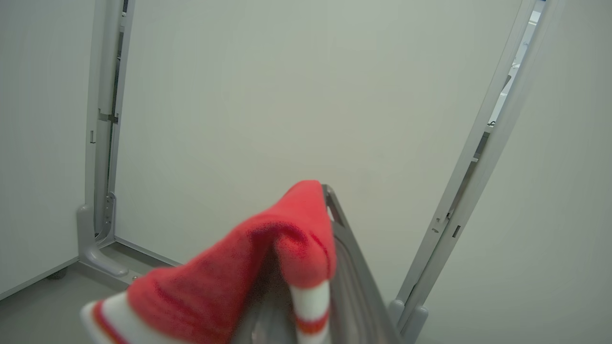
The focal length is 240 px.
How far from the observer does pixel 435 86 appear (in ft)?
1.801

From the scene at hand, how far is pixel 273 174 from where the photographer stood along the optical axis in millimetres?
659

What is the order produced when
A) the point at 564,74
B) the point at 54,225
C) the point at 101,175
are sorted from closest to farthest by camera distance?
the point at 564,74
the point at 54,225
the point at 101,175

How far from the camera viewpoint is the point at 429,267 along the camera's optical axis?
63.7 cm

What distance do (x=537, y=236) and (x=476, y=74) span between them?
0.434 meters

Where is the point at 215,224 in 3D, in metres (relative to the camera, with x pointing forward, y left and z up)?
(0.721, 0.274, -0.165)

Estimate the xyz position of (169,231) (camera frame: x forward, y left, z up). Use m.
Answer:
(0.757, 0.442, -0.194)

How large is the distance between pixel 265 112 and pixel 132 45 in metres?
0.441

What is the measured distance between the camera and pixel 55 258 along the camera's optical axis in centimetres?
60.6

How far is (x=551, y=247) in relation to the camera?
0.564m

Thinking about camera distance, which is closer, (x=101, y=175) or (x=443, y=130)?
(x=443, y=130)

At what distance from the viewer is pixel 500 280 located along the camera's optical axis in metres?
0.604

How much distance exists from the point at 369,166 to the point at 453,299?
44.3cm

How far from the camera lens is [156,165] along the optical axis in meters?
0.719

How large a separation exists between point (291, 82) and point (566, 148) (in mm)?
675

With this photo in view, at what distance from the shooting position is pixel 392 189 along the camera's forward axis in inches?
24.10

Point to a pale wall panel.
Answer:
(287, 96)

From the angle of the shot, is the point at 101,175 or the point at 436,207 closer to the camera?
the point at 436,207
